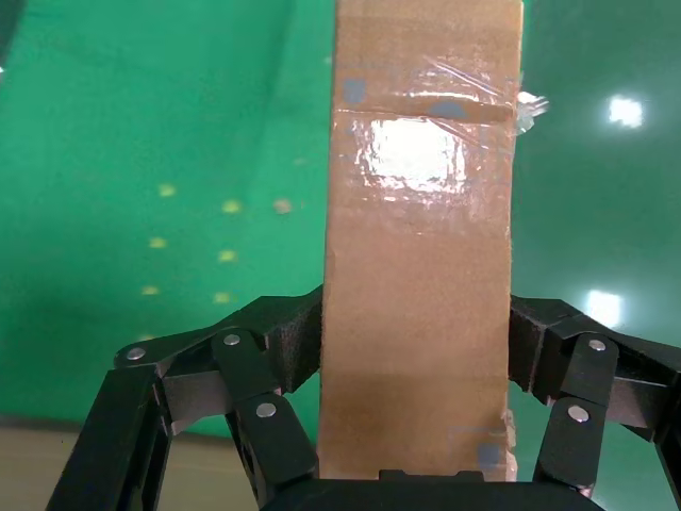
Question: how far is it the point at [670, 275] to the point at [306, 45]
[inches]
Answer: 23.9 in or so.

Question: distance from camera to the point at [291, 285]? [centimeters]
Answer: About 54.4 cm from the camera.

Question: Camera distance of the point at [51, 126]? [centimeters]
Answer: Approximately 51.9 cm.

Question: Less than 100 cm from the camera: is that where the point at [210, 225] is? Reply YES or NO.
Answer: YES

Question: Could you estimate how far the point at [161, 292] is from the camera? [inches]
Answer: 20.4 in or so.

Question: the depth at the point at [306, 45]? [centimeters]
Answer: Approximately 57.9 cm.

